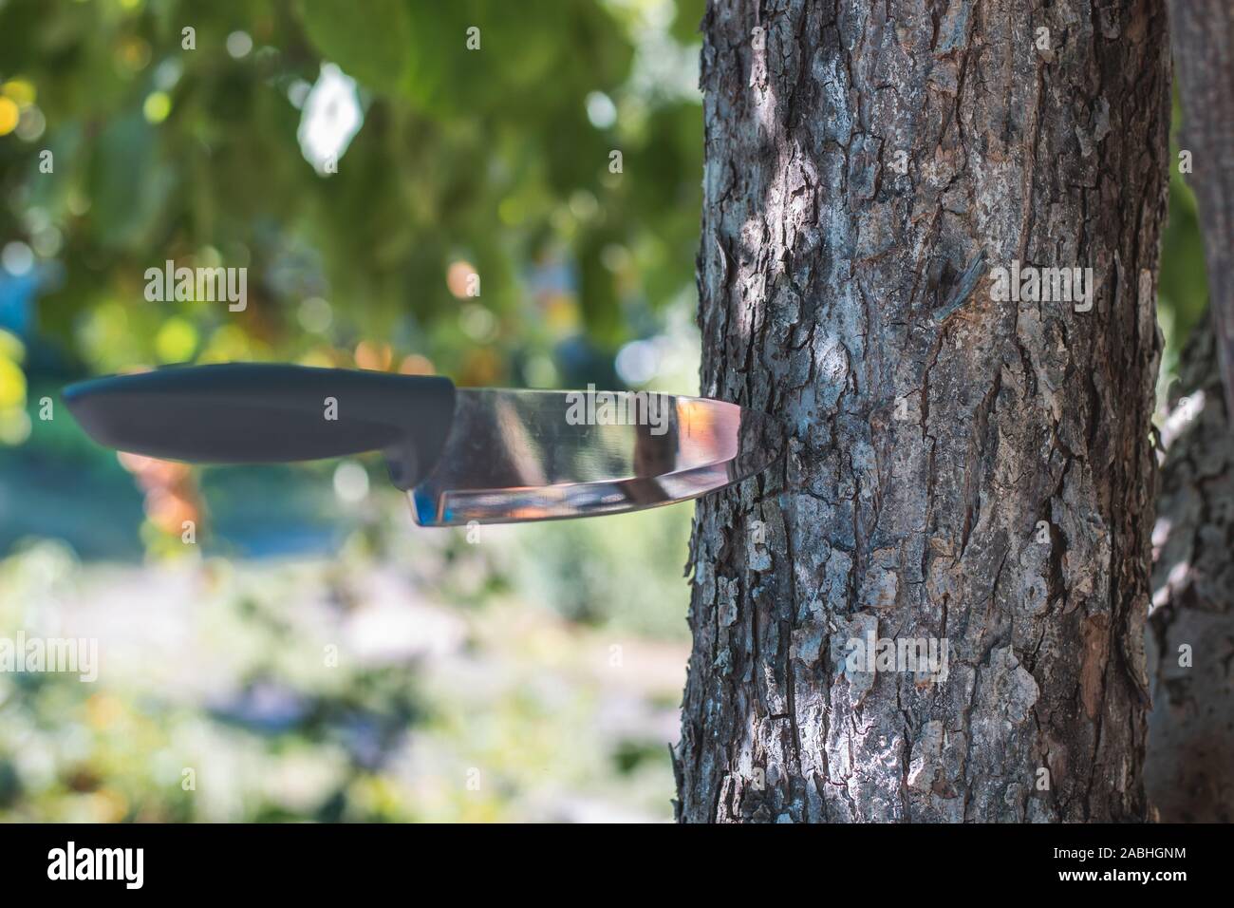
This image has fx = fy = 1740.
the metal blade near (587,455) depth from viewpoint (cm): 56.2
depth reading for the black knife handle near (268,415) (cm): 52.9
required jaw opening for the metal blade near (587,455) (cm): 4.0
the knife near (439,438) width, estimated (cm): 4.6
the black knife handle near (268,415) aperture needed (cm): 2.9
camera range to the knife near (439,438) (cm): 55.3
